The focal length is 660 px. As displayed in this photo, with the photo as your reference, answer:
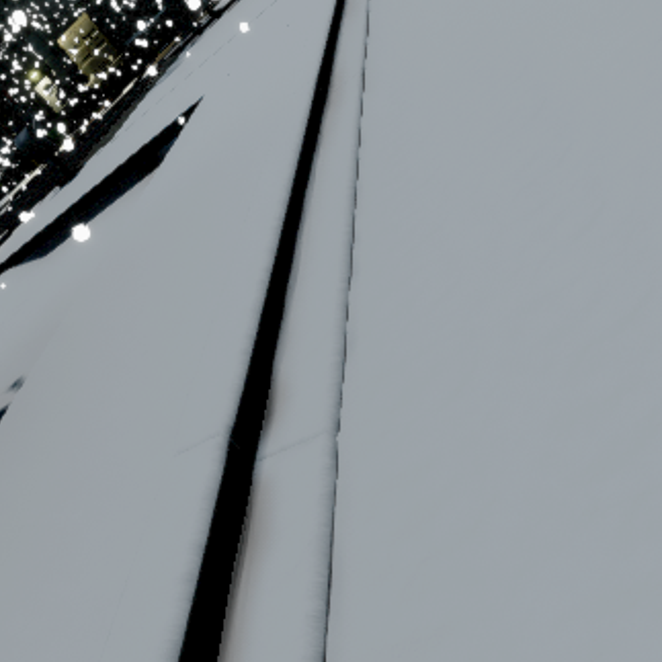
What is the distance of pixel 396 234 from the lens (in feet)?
12.6

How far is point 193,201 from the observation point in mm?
6359

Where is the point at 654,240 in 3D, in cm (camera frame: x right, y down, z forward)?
(114, -31, 252)

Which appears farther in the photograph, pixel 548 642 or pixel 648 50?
pixel 648 50

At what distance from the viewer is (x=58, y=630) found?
241 cm

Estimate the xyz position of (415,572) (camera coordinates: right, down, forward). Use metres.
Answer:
(0.25, 0.76, 2.01)

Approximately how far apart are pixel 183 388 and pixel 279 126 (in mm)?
3533

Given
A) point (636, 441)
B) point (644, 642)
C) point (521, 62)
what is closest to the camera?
point (644, 642)

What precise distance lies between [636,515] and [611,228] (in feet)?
4.34

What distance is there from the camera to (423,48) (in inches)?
245

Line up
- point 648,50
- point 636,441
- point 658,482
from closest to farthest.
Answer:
point 658,482 → point 636,441 → point 648,50

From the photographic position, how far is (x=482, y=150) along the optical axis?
393 centimetres

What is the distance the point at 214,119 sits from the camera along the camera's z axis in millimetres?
9192

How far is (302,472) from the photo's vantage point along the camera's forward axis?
260 cm

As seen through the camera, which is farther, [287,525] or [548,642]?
[287,525]

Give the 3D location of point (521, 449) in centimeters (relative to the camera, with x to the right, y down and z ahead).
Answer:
(60, 39, 214)

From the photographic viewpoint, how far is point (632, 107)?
329 centimetres

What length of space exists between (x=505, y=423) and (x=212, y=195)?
14.6 ft

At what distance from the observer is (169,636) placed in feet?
6.52

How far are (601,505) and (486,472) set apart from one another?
1.30 ft

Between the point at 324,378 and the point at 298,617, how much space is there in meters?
1.19

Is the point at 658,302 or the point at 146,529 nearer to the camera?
the point at 658,302

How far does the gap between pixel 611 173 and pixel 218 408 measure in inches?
77.5
